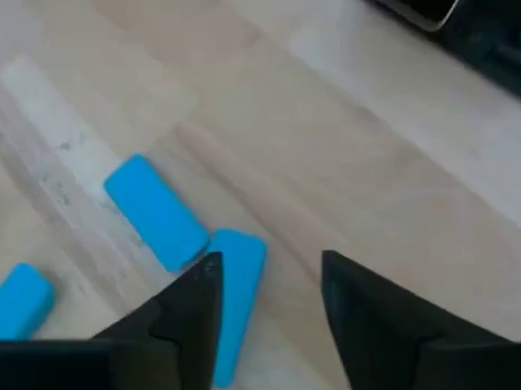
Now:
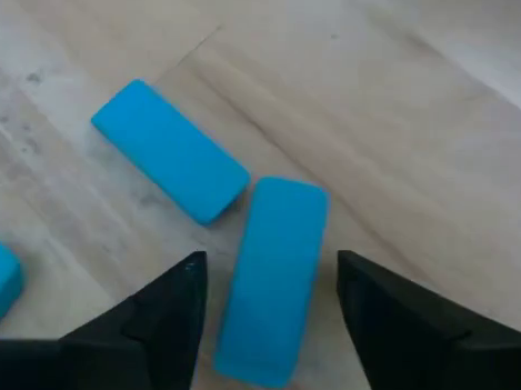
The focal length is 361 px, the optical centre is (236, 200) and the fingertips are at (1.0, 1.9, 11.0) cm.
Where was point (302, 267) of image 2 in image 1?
[242, 299]
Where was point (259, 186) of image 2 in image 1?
[215, 237]
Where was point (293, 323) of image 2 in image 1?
[233, 340]
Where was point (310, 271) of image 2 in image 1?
[249, 299]
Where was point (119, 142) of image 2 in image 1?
[120, 201]
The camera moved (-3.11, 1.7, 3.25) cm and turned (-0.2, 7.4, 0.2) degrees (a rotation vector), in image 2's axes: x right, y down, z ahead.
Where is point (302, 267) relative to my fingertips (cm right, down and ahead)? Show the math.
Match in image 1: (242, 299)
Lens distortion: small
With the camera's turn undone = (242, 299) rotated by (0.2, -7.4, -0.2) degrees = (196, 298)
Shift in x = 196 − 302 = -106 px
Pixels from centre = 196 − 236 = -40 px
Depth = (focal length × move right − pixels from centre × move ahead) ÷ shift = (361 × (-3.11) − (-40) × 3.25) ÷ (-106) = (-1122.71 − (-130)) ÷ (-106) = -992.71 ÷ (-106) = 9.4 cm
Right of the camera = (x − centre x) × depth ÷ focal length = (302 − 236) × 9.4 ÷ 361 = 1.7 cm
Down from the camera = (y − centre y) × depth ÷ focal length = (267 − 200) × 9.4 ÷ 361 = 1.7 cm
Offset = (right, down, depth) − fingertips = (1.7, 1.7, 9.4) − (1.0, 1.9, 11.0) = (0.7, -0.2, -1.6) cm
Is that point where the fingertips would close? yes
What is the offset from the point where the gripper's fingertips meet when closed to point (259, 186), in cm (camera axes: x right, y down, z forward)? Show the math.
Match in image 1: (215, 237)
Lens distortion: small
With the camera's turn undone = (215, 237) rotated by (0.2, -7.4, -0.2) degrees = (168, 236)
Shift in x = 168 − 259 = -91 px
Pixels from centre = 168 − 236 = -68 px
Depth = (focal length × move right − pixels from centre × move ahead) ÷ shift = (361 × (-3.11) − (-68) × 3.25) ÷ (-91) = (-1122.71 − (-221)) ÷ (-91) = -901.71 ÷ (-91) = 9.9 cm
Right of the camera = (x − centre x) × depth ÷ focal length = (259 − 236) × 9.9 ÷ 361 = 0.6 cm
Down from the camera = (y − centre y) × depth ÷ focal length = (186 − 200) × 9.9 ÷ 361 = -0.4 cm
Offset = (right, down, depth) − fingertips = (0.6, -0.4, 9.9) − (1.0, 1.9, 11.0) = (-0.4, -2.3, -1.1) cm
Is that point where the fingertips would close? no
